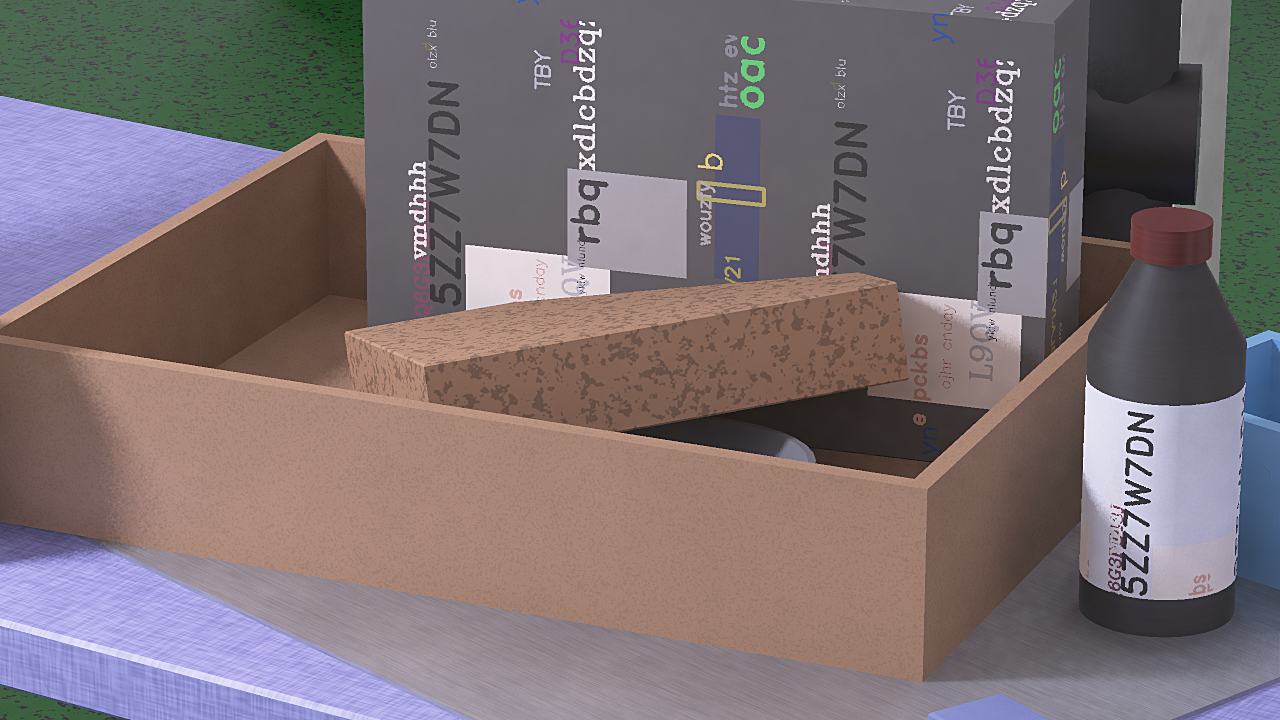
<question>How far away from the viewer does the spot at pixel [845, 645] sit?
[A] 1.79 m
[B] 0.89 m</question>
<answer>[A]</answer>
<question>In this picture, how far from the camera is the box at [643, 351]?
[A] 1.90 m
[B] 1.22 m</question>
<answer>[A]</answer>
<question>Does the bottle at [1163, 439] sit beyond the 3 m mark from the camera?
[A] Yes
[B] No</question>
<answer>[B]</answer>
<question>What's the spatial distance between the bottle at [1163, 439] and the box at [643, 351]?
[A] 0.15 m
[B] 0.10 m
[C] 0.22 m
[D] 0.32 m</question>
<answer>[C]</answer>
<question>How far is the spot at pixel [134, 255] from me, looking through this camera?
[A] 2.01 m
[B] 2.93 m</question>
<answer>[A]</answer>
